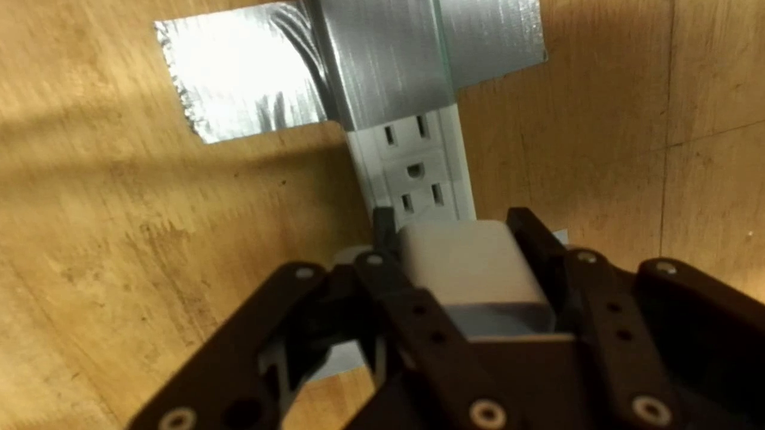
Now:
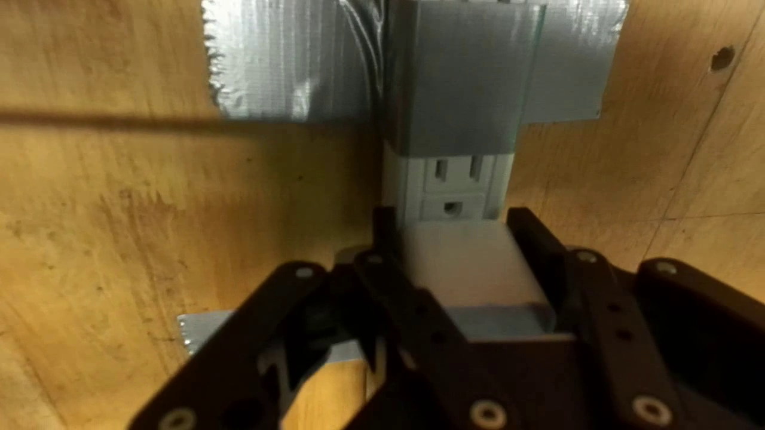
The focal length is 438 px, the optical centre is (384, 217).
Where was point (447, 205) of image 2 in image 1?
[409, 170]
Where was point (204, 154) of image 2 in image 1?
[197, 178]
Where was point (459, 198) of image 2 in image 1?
[418, 159]
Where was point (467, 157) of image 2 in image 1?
[412, 119]
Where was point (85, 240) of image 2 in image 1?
[122, 275]
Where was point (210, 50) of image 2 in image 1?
[179, 88]
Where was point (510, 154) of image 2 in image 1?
[452, 106]
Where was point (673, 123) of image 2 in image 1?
[632, 45]
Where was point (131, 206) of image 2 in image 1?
[151, 237]
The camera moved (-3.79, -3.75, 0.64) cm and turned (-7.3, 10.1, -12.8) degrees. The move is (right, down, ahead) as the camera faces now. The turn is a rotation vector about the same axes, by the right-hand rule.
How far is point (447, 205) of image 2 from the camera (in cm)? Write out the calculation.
Same point in image 1: (409, 170)
Lens distortion: small
Without the rotation = (409, 170) rotated by (7.3, -10.1, 12.8) degrees = (348, 111)
Disparity in x = 348 − 447 = -99 px
Pixels from centre = 348 − 384 = -36 px
Depth = (focal length × move right − pixels from centre × move ahead) ÷ disparity = (438 × (-3.79) − (-36) × 0.64) ÷ (-99) = (-1660.02 − (-23.04)) ÷ (-99) = -1636.98 ÷ (-99) = 16.5 cm
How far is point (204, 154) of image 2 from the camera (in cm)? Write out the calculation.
Same point in image 1: (197, 178)
Lens distortion: small
Without the rotation = (197, 178) rotated by (7.3, -10.1, 12.8) degrees = (113, 59)
Disparity in y = 59 − 154 = -95 px
Pixels from centre = 59 − 217 = -158 px
Depth = (focal length × move down − pixels from centre × move ahead) ÷ disparity = (438 × (-3.75) − (-158) × 0.64) ÷ (-95) = (-1642.5 − (-101.12)) ÷ (-95) = -1541.38 ÷ (-95) = 16.2 cm
